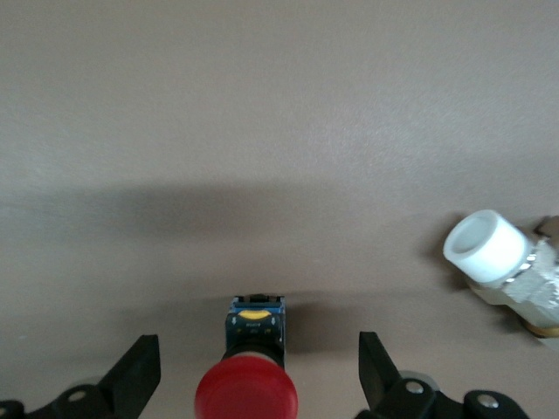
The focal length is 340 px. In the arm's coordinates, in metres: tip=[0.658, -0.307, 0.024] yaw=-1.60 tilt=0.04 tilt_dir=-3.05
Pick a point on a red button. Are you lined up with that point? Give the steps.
Red button: at (247, 397)
Where the gripper would land: (260, 341)
Offset right in the picture ≈ -0.003 m
Offset up in the picture ≈ -0.001 m
Picture right, in the arm's axes = (cos(yaw), sin(yaw)) = (cos(-1.60), sin(-1.60)) = (-0.029, -1.000)
Picture up, in the arm's axes = (-sin(yaw), cos(yaw)) = (1.000, -0.029)
Move = offset right * picture right + offset up * picture up = -0.003 * (-0.029, -1.000) + (-0.001) * (1.000, -0.029) = (-0.001, 0.003) m
Goal = tip + move = (0.658, -0.307) + (-0.001, 0.003) = (0.657, -0.304) m
Length of the move = sqrt((-0.001)^2 + 0.003^2) = 0.003 m
Lined up (within 0.02 m)? 0.003 < 0.02, so yes
